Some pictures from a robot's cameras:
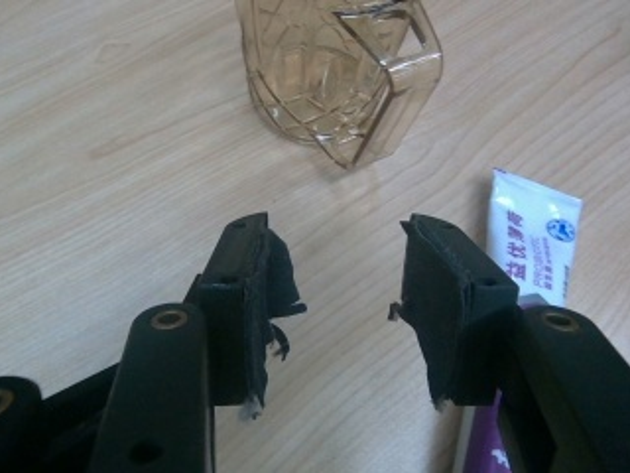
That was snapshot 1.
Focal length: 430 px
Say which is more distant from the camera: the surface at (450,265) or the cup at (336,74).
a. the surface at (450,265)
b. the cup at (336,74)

b

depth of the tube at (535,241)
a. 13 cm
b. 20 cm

b

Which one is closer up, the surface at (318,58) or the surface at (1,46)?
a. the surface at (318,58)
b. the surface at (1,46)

a

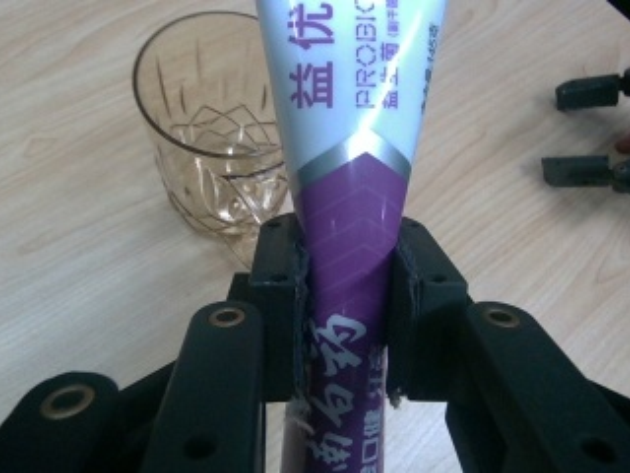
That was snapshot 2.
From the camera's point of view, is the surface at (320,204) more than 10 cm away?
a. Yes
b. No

b

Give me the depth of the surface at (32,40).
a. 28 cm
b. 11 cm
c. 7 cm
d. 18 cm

a

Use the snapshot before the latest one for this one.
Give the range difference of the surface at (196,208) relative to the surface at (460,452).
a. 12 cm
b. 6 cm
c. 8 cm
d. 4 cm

d

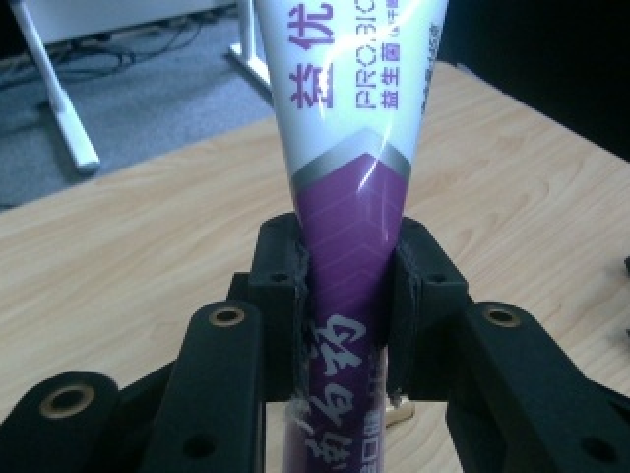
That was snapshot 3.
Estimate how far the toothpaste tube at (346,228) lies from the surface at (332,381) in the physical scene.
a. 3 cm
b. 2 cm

a

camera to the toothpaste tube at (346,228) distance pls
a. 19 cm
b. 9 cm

b

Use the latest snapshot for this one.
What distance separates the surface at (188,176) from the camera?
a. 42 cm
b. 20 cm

a

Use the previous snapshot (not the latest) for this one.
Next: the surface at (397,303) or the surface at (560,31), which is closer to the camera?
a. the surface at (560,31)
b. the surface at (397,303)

b

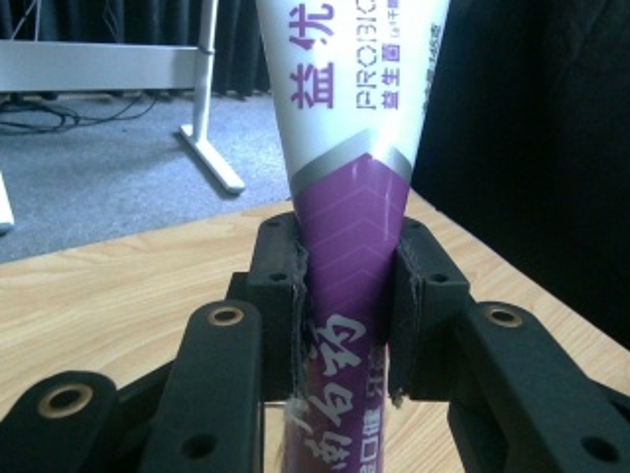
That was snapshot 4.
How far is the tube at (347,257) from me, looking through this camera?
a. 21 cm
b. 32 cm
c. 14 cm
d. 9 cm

d

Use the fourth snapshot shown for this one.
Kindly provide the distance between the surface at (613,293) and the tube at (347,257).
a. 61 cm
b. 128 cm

b

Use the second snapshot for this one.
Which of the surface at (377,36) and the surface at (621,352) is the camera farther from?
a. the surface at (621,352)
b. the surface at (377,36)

a

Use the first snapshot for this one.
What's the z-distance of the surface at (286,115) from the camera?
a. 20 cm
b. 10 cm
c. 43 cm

a

